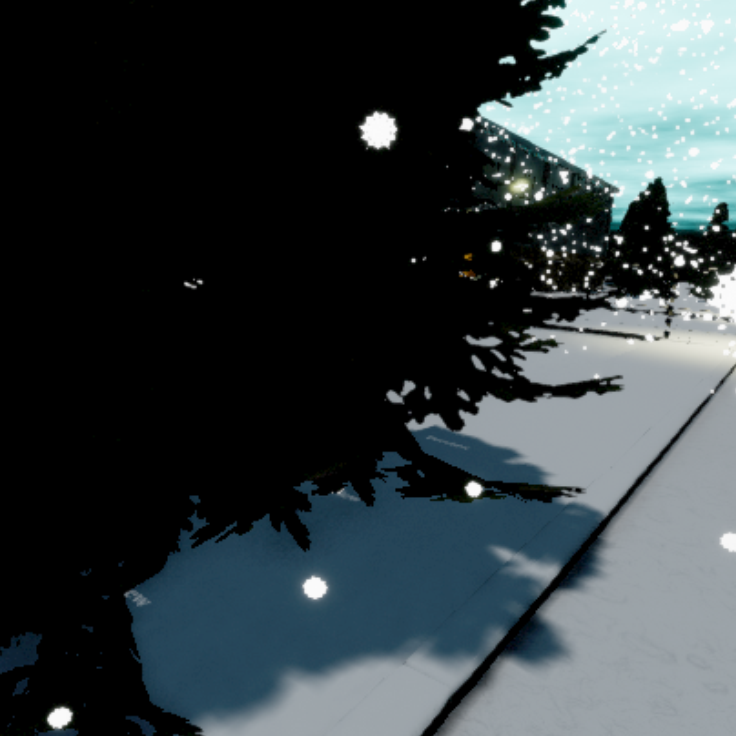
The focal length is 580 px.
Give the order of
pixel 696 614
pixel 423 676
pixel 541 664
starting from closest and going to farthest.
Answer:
1. pixel 423 676
2. pixel 541 664
3. pixel 696 614

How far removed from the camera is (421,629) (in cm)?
407

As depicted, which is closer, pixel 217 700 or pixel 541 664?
pixel 217 700

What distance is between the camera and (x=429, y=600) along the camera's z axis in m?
4.42

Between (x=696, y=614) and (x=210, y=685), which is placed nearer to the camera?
(x=210, y=685)

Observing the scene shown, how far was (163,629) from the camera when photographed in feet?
12.3

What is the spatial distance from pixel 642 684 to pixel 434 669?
1.43 metres

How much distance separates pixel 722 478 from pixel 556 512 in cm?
349

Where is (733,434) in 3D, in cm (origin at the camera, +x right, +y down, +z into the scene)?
(623, 112, 1080)

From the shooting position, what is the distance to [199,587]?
4272mm

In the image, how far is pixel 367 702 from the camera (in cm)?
332

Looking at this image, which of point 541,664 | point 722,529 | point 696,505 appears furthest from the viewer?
point 696,505

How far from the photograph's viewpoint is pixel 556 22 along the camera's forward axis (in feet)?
12.6

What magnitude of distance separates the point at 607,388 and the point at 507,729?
288 centimetres

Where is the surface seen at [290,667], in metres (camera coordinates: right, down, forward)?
(-0.49, 1.80, 3.56)

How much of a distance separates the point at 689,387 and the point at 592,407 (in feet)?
14.1

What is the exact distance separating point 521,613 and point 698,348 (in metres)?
20.8

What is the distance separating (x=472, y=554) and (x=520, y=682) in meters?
1.36

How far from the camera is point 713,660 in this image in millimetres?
4384

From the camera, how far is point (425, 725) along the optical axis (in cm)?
325

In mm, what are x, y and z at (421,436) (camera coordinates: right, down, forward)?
(725, 973, 8559)

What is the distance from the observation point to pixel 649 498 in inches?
291

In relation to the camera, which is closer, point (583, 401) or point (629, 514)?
point (629, 514)
